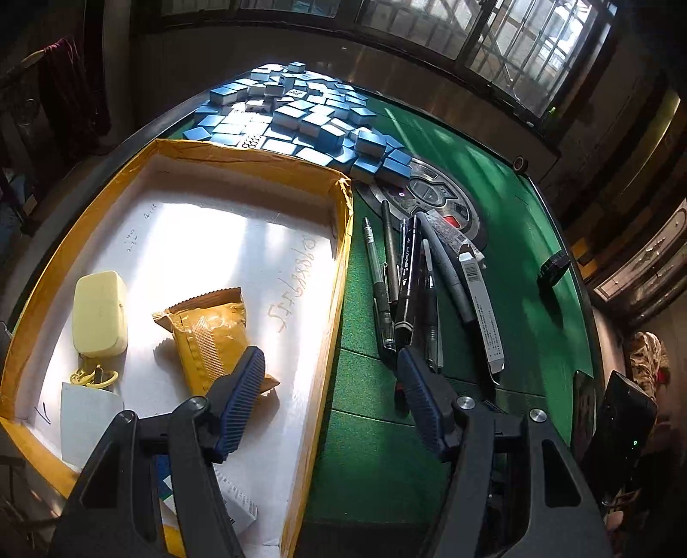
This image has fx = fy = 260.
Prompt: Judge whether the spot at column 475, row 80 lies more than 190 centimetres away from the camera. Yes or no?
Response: No

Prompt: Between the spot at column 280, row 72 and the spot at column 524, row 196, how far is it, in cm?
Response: Approximately 65.7 centimetres

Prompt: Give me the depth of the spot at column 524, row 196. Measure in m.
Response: Approximately 0.509 metres

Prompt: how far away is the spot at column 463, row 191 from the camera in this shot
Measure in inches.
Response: Approximately 15.7 inches

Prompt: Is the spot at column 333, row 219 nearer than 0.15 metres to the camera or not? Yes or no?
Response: No

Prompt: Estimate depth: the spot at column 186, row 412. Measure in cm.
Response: Approximately 6.8 centimetres

